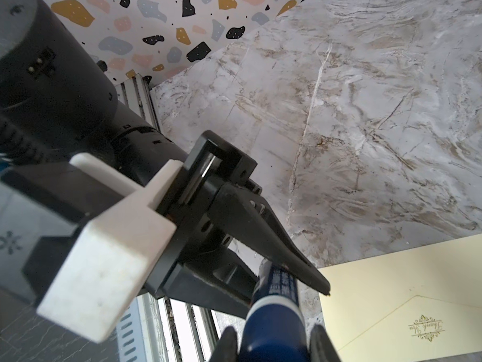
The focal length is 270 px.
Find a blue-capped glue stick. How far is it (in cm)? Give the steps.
Pixel: (273, 361)
Endpoints: (242, 338), (306, 344)
Size in the image = sqrt((306 - 242)^2 + (344 - 338)^2) = 64 px
Actual size: about 2.1 cm
Distance = focal length * actual size / size in the image = 270 * 2.1 / 64 = 8.9 cm
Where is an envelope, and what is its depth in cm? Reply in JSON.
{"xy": [437, 300], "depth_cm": 31.1}
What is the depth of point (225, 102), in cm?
52.7
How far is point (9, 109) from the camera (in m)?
0.123
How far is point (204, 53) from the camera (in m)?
0.661
